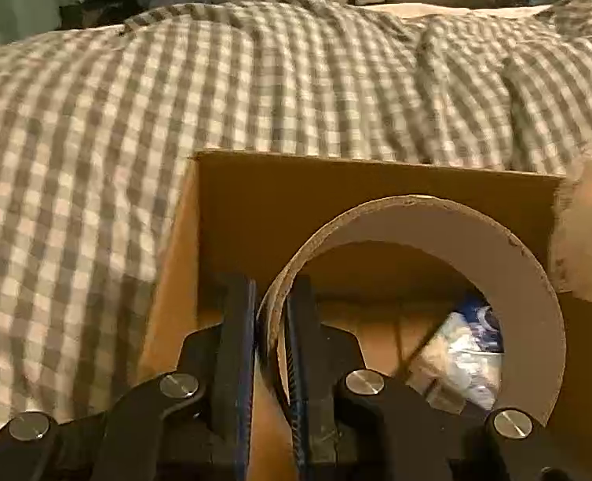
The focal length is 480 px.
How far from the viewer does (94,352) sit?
22.7 cm

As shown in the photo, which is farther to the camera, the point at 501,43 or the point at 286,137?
the point at 501,43

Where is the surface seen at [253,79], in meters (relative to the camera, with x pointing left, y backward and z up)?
(0.033, -0.365, 0.126)

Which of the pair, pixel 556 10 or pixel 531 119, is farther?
pixel 556 10

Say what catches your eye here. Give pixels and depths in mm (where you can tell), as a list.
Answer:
- bed [127, 103]: 305 mm
- open box [363, 181]: 227 mm
- cardboard ring [441, 252]

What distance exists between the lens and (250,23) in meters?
0.396

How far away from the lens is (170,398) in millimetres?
78

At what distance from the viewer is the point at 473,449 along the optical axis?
7.1 cm

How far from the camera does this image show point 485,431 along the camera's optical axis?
71 millimetres

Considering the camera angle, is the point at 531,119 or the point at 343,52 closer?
the point at 531,119

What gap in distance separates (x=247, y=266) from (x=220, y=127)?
4.65 inches

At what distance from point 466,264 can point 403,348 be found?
5.74 inches

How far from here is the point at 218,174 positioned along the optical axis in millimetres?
220

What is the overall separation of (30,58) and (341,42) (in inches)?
11.04

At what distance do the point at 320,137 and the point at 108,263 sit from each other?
18.5 cm

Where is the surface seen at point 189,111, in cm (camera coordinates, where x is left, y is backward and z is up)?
(7.5, -32.6, 8.9)

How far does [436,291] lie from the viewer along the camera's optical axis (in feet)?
0.945

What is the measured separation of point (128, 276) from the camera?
0.261 m
